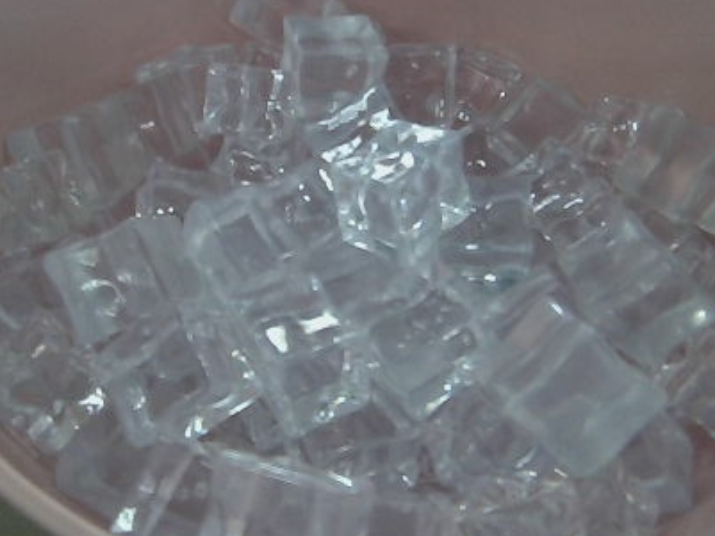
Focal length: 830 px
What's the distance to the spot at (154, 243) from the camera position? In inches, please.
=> Around 7.0 in
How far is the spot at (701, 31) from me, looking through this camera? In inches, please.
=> Around 7.9 in
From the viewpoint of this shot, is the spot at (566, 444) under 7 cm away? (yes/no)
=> No
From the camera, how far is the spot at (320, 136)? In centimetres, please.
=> Around 21.4 cm
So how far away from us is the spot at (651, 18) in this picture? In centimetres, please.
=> Around 20.9 cm
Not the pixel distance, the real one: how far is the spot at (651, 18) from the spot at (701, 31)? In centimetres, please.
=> Around 1.3 cm
